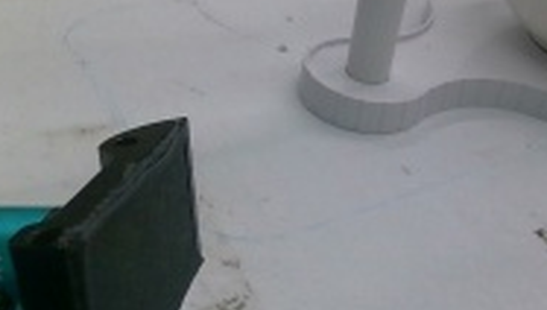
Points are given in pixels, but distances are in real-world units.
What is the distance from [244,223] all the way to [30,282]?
15.1 centimetres

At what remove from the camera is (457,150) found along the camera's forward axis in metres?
0.266

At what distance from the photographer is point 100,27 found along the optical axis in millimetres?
319

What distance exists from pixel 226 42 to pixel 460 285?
173 millimetres

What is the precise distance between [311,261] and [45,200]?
0.297 feet

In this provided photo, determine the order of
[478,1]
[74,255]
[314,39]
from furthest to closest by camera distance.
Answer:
1. [478,1]
2. [314,39]
3. [74,255]

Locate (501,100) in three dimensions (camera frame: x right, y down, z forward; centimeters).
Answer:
(11.0, -2.6, 29.3)

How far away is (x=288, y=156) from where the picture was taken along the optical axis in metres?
0.253

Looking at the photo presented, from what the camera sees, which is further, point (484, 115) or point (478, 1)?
point (478, 1)

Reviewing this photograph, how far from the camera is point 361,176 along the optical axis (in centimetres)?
24.6

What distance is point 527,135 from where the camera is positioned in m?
0.280

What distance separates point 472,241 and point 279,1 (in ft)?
0.641

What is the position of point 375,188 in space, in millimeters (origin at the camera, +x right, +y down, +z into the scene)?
(40, 13, 241)

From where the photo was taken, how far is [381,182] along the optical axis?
0.244m

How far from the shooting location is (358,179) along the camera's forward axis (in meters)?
0.244

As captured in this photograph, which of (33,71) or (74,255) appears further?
(33,71)

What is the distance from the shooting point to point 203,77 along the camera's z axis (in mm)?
292

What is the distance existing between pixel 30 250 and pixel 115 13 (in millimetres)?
278

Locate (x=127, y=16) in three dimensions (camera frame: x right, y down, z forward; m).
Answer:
(-0.071, -0.070, 0.331)

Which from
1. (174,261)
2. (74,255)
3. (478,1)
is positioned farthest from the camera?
(478,1)

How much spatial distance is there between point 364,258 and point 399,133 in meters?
0.078

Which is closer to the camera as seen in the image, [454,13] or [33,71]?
[33,71]

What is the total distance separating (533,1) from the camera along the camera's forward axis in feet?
0.947
